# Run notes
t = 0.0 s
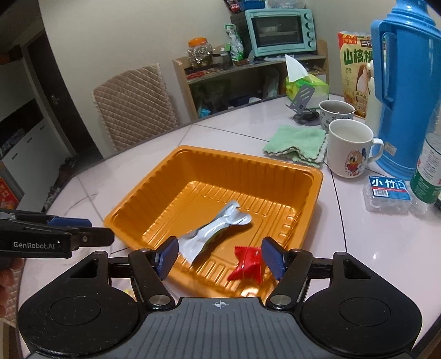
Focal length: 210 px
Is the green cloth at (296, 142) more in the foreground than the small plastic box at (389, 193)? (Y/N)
N

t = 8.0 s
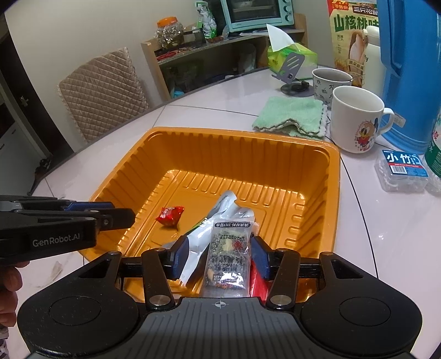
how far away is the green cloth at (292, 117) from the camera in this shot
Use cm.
Somewhere near 31.2 centimeters.

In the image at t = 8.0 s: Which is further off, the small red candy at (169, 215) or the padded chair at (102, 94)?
The farther one is the padded chair.

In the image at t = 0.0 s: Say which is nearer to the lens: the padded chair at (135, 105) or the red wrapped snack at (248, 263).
Going with the red wrapped snack.

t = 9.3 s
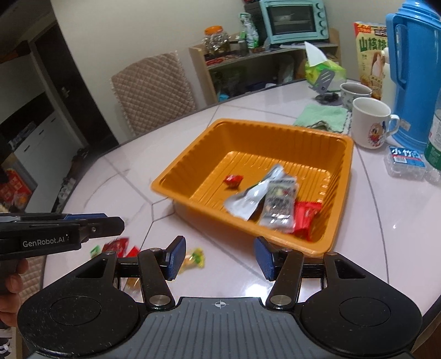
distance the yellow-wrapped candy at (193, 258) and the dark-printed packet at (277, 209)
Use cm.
About 13.3 centimeters apart.

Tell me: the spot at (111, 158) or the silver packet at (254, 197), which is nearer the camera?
The silver packet at (254, 197).

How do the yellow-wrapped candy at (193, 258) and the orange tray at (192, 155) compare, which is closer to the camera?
Closer: the yellow-wrapped candy

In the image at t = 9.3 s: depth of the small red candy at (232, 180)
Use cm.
I'd say 34.6 centimeters.

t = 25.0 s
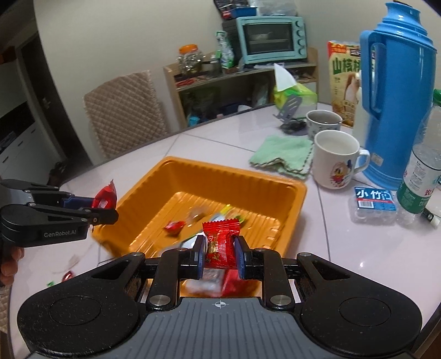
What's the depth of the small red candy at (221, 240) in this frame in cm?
About 14.2 centimeters.

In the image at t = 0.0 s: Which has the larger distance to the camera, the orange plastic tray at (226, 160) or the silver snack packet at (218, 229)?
That's the orange plastic tray.

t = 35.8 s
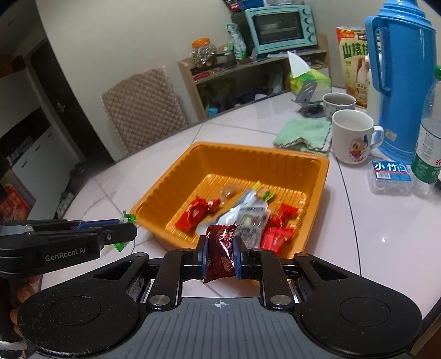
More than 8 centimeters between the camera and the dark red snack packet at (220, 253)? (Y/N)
Y

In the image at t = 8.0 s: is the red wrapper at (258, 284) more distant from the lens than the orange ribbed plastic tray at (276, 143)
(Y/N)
N

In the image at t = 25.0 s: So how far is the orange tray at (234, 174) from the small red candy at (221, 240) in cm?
Approximately 18.9 centimeters.

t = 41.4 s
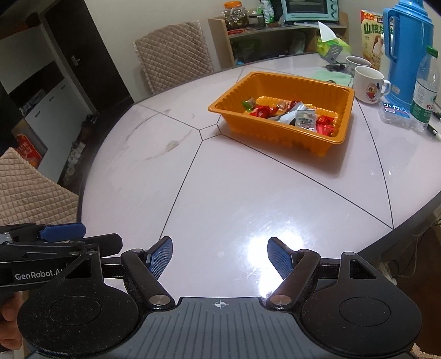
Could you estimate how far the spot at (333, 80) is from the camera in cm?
Approximately 44.6 centimeters.

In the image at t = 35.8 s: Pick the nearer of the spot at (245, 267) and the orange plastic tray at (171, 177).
Closer: the spot at (245, 267)

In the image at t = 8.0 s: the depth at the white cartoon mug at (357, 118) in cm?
Close to 21.8 centimeters.

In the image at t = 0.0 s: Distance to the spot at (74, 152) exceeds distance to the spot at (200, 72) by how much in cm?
Just about 166.7 centimeters.

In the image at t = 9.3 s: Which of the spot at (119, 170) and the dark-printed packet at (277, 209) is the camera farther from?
I'd go with the spot at (119, 170).

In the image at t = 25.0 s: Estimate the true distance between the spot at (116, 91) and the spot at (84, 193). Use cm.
approx 75.0 centimeters

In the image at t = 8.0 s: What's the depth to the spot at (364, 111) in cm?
20.4 centimeters, roughly.

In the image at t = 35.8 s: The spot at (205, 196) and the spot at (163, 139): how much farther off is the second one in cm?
Estimated 25.0 centimeters.

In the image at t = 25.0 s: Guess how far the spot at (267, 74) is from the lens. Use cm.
105.7 centimeters from the camera.

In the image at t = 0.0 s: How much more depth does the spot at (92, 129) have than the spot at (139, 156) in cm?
Depth difference is 68.4 centimeters.

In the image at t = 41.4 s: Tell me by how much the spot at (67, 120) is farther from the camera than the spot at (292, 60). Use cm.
Roughly 141.0 centimeters.

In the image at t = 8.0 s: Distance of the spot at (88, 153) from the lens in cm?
The camera is 45.5 centimeters from the spot at (88, 153).

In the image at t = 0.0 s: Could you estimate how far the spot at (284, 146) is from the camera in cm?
Around 39.1 centimeters.

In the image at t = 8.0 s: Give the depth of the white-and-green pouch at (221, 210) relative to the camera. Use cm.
22.5 centimeters from the camera.

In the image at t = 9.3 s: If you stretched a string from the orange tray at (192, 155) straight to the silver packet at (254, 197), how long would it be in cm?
About 13.9 centimeters, straight-line.

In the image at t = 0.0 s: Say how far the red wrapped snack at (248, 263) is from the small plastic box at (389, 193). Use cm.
24.4 centimeters or so.

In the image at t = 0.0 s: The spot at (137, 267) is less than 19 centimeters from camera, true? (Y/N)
Y

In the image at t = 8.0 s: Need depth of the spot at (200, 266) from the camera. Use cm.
20.5 centimeters from the camera.

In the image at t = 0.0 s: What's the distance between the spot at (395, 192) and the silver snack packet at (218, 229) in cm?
My estimate is 28.9 centimeters.

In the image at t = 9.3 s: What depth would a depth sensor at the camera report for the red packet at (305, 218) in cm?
Roughly 24.6 centimeters.

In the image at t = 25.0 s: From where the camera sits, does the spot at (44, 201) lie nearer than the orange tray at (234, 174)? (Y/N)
Y

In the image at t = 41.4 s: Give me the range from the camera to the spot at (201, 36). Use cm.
Approximately 98.4 centimeters.

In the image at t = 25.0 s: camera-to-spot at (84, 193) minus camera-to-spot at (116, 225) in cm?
The spot at (84, 193) is 17.9 centimeters farther back.

